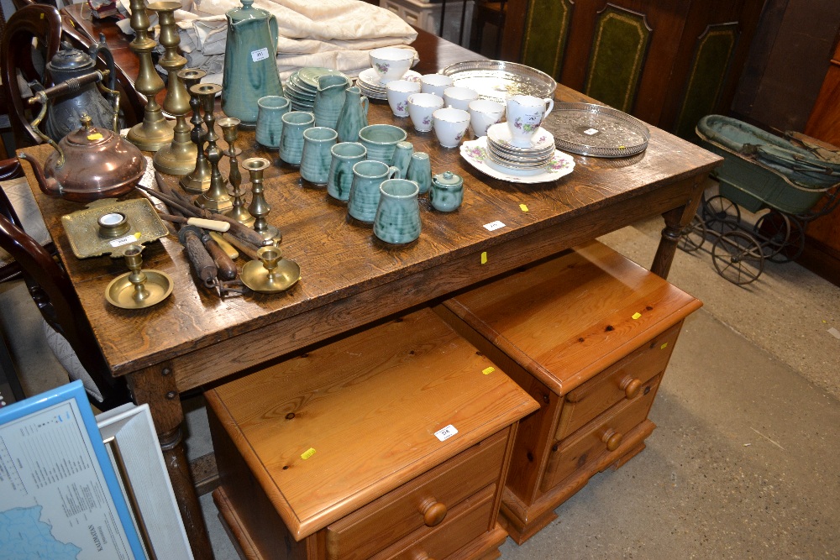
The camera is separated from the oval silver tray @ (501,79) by 2.5 m.
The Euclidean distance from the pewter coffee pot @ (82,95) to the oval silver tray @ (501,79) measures 1.0 m.
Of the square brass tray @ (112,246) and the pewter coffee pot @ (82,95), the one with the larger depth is the pewter coffee pot.
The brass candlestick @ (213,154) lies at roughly 1.8 m from the camera.
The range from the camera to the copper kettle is 1.8 m.
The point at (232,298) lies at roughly 1.6 m from the camera.
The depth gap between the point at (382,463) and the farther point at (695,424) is 0.8 m.
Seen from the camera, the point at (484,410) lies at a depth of 1.8 m.
